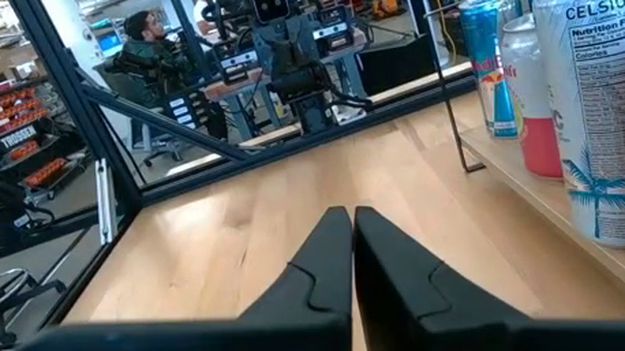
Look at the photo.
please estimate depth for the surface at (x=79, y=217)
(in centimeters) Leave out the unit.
81.0
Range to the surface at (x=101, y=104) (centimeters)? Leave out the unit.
73.2
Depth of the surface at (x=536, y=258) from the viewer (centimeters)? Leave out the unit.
34.3
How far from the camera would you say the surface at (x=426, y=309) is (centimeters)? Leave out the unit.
6.1
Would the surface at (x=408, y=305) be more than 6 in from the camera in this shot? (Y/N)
N
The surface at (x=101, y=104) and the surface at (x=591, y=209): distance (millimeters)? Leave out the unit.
713
